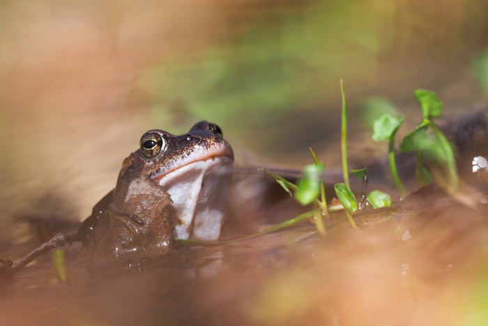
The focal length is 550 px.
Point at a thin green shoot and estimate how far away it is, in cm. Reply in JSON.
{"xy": [344, 138], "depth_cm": 15.8}
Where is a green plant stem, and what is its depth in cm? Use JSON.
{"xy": [251, 236], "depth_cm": 15.7}
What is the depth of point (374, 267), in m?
0.123
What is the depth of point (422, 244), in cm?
12.5
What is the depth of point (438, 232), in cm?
12.6
